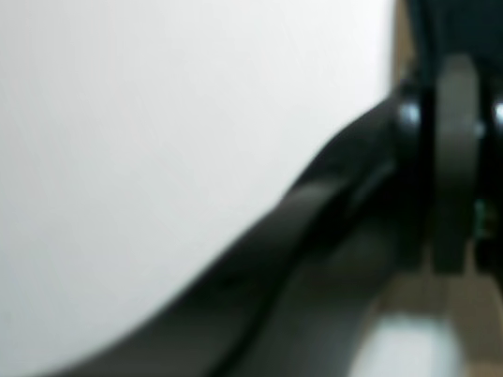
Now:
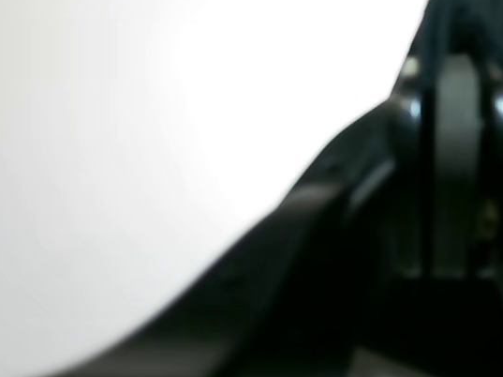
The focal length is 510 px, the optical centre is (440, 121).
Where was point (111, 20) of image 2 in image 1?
out of view
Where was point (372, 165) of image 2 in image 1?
on the gripper
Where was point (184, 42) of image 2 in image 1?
out of view
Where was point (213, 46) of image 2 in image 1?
out of view
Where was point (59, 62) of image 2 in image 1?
out of view
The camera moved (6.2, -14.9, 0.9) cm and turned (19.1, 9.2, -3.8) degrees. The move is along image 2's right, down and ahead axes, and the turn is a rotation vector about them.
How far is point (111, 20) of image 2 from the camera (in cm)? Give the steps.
In image 1: out of view, so can't triangulate
Depth by eye ≈ 22.7 cm
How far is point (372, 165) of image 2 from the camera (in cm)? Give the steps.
In image 1: it moves with the camera, so can't triangulate
Depth by eye ≈ 8.8 cm
